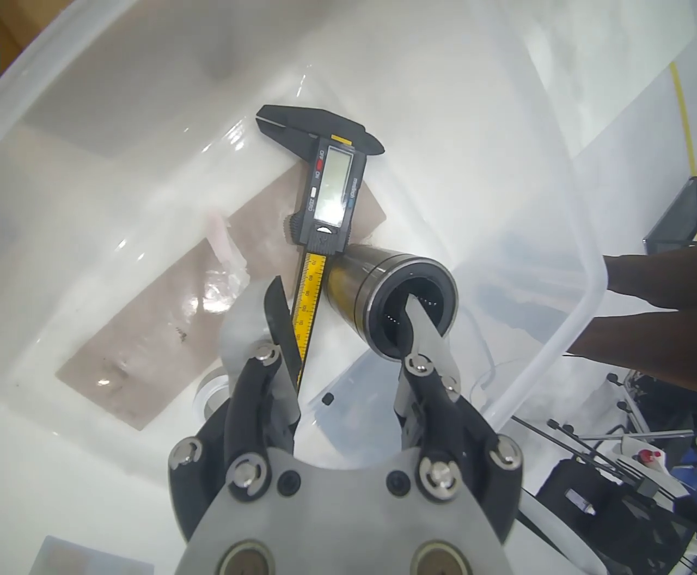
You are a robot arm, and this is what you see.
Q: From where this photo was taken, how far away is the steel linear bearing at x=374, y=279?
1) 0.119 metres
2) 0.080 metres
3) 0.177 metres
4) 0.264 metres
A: 1)
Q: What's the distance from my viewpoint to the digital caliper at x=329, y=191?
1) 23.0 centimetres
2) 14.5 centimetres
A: 2)
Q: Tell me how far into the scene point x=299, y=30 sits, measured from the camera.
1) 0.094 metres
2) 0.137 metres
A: 2)
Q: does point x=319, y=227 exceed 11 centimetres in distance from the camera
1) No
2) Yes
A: 2)
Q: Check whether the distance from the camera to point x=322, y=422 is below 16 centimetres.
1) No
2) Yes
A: 1)
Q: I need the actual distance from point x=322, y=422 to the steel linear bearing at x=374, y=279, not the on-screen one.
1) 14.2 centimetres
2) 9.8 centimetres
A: 1)
